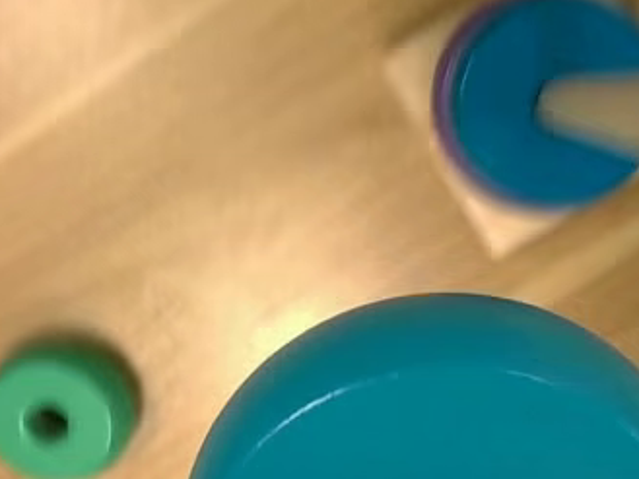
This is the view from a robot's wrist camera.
> Need depth of the point at 601,317 from the camera.
29.6 cm
> Report the depth value at the point at 224,262.
31.1 cm
> For this image, determine the depth of the point at 513,470.
8.2 cm
> Would you say the point at 511,468 is behind the point at 146,330, depth-wise, from the camera's view? Answer yes or no.
no
> What distance is the point at 43,8 from the camera at?
29.9 cm
> Say the depth of the point at 573,26.
22.9 cm
> I'd like to know the distance between the point at 43,8 and the point at 573,26.
19.3 cm
